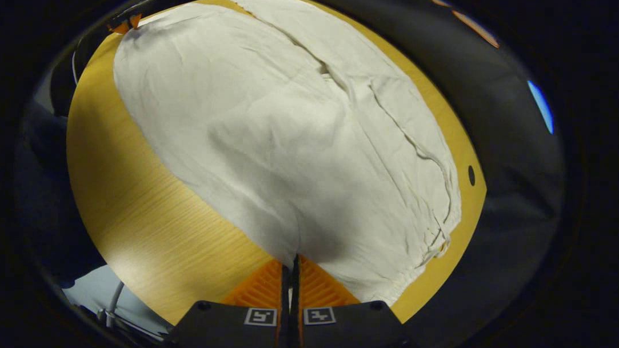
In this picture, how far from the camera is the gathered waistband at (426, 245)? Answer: Approximately 0.178 meters.
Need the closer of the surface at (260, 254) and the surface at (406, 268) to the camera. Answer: The surface at (260, 254).
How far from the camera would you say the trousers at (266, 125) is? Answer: Approximately 0.146 meters.
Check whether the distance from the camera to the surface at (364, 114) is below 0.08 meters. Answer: No.
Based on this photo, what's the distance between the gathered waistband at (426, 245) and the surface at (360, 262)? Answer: Approximately 0.103 meters.
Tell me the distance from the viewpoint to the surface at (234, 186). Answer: Approximately 0.131 meters.
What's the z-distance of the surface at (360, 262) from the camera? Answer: Approximately 0.149 meters.
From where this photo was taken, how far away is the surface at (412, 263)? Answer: Approximately 0.168 meters.
